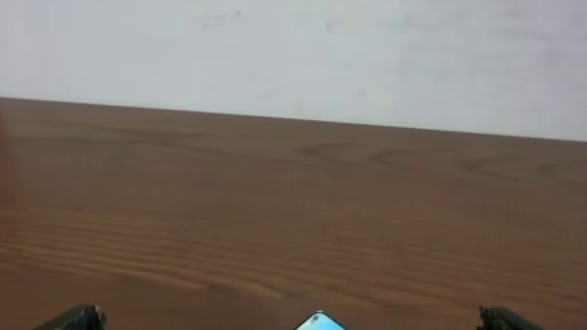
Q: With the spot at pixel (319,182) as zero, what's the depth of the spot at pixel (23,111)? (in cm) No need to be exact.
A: about 14cm
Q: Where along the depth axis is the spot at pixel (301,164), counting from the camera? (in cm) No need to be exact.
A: about 51cm
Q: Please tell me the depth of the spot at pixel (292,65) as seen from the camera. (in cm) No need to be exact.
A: about 59cm
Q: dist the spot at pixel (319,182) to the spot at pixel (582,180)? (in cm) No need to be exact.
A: about 32cm
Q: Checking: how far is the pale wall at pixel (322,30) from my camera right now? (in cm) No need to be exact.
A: about 56cm
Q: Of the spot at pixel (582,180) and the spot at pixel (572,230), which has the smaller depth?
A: the spot at pixel (572,230)
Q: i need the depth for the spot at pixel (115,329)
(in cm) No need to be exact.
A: about 28cm
